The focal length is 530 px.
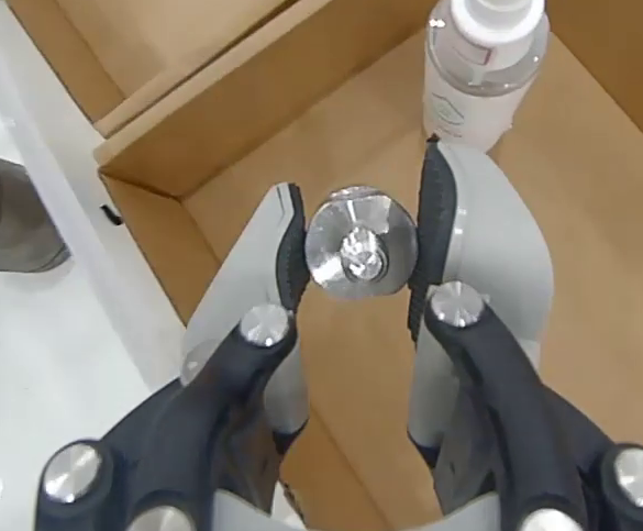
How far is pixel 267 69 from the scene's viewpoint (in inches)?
8.52

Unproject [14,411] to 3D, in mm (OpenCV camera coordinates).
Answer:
(-154, 72, 289)

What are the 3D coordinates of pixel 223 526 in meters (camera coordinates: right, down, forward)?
(-0.012, 0.030, 0.067)

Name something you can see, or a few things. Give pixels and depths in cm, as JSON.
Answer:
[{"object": "white spray bottle", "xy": [486, 41], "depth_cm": 13.4}]

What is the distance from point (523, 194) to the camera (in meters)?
0.242

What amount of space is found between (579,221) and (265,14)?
0.552 feet

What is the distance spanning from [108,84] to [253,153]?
0.272 ft

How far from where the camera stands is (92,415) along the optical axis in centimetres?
28.1

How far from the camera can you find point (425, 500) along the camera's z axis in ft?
0.806

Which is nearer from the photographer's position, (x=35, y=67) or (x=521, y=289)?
(x=521, y=289)

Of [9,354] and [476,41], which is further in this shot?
[9,354]

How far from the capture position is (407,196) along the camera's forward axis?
0.253 meters

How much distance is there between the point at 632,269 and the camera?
231mm

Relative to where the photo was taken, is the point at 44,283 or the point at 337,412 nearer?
the point at 337,412

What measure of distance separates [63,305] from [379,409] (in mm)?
168

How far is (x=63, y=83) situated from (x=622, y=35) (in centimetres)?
23.8

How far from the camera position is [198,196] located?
27.3 centimetres

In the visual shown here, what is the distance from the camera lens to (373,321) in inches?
10.02
